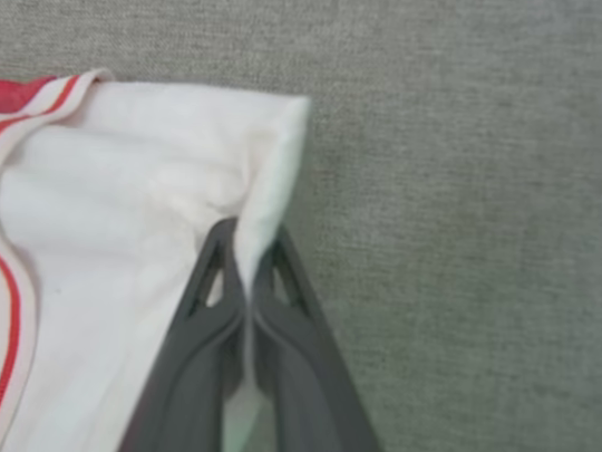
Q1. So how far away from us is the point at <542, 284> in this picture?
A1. 14.0 centimeters.

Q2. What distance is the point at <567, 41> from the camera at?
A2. 14.6 centimeters.

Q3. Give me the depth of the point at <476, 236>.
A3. 14.2 centimeters.

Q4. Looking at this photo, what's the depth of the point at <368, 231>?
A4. 14.3 centimeters.

